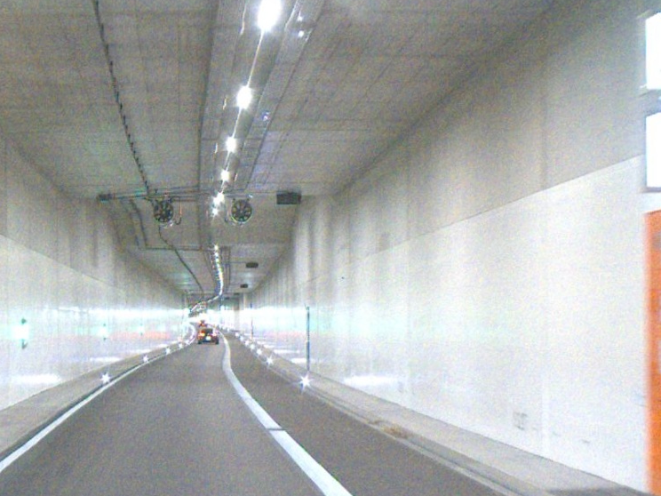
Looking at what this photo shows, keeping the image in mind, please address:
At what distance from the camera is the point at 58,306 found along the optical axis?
36.1m

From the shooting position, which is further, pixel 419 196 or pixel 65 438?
pixel 419 196

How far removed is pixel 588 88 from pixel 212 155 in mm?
14211

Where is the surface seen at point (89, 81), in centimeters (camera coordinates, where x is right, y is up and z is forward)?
(-352, 232, 2086)

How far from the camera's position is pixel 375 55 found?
19.7m

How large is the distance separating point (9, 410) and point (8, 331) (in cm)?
145

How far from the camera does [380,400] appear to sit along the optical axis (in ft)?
99.1

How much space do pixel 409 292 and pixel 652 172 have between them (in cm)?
1551

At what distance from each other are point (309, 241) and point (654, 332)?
38.1m

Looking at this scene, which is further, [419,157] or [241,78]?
[419,157]

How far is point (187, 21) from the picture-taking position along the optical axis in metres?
17.2

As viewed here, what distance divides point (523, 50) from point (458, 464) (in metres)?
5.00

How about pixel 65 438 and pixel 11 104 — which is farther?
pixel 11 104

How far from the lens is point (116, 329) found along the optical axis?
59.9 metres

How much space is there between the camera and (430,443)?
19.6 metres

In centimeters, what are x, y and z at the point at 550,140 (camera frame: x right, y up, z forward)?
(255, 118, 1713)

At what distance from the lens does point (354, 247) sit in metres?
36.1

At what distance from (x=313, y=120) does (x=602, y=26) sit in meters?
10.8

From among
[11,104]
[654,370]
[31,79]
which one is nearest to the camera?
[654,370]

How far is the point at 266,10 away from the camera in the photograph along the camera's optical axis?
16.8 m

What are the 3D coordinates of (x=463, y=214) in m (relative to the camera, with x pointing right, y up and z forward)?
(2.00, 0.47, 22.09)

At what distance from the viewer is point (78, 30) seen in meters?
17.4

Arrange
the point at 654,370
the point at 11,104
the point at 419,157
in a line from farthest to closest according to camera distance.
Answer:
the point at 419,157
the point at 11,104
the point at 654,370
